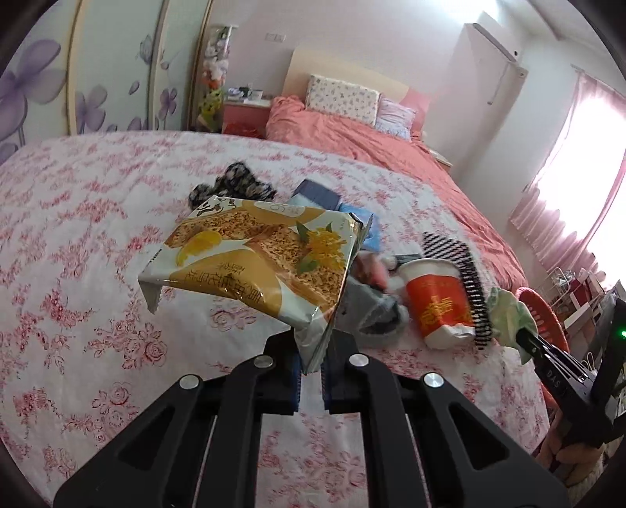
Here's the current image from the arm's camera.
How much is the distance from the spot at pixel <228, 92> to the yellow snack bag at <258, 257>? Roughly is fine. 223 cm
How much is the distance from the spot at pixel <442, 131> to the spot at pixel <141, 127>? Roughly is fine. 302 cm
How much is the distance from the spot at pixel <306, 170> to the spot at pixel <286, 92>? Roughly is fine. 201 cm
